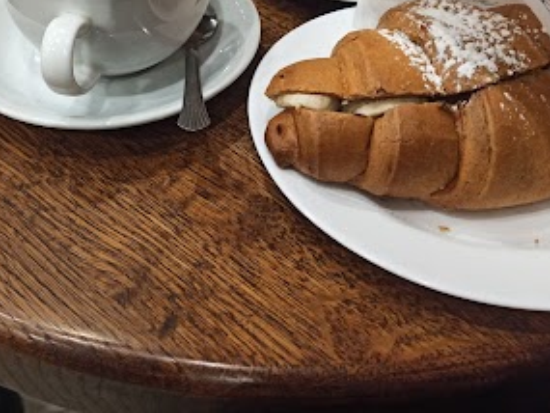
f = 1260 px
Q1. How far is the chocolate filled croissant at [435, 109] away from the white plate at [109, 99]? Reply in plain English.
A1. The distance from the chocolate filled croissant at [435, 109] to the white plate at [109, 99] is 176 millimeters.

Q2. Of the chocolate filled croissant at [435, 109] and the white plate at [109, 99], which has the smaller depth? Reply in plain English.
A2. The chocolate filled croissant at [435, 109] and the white plate at [109, 99] differ in depth, and the closer of them is the chocolate filled croissant.

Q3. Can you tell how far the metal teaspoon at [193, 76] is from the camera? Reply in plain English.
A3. The depth of the metal teaspoon at [193, 76] is 657 millimeters.

